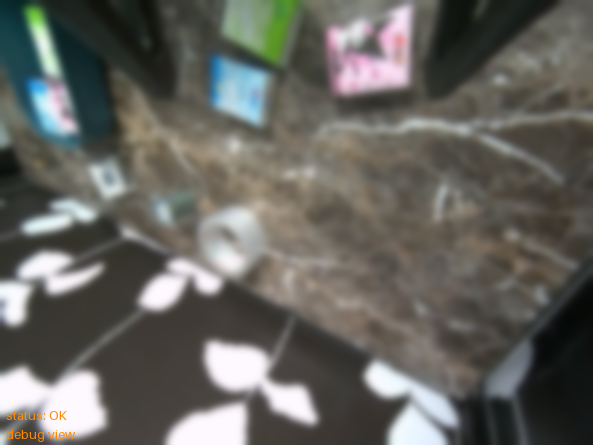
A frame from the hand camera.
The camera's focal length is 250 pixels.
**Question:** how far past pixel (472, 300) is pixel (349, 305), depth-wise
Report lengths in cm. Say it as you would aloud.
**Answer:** eight centimetres

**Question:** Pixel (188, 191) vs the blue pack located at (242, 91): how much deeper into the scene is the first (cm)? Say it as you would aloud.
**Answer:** fourteen centimetres

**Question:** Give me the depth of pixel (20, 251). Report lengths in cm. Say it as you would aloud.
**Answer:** fifty centimetres

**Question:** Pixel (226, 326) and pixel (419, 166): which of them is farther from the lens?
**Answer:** pixel (226, 326)

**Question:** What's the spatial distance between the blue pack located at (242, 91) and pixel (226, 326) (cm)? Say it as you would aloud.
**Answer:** thirty-five centimetres

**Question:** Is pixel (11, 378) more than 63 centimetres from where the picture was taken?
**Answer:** no

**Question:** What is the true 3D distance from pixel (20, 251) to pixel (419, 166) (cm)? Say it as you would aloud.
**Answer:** seventy-four centimetres

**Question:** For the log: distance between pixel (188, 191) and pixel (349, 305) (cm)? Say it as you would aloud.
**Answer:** thirty-two centimetres

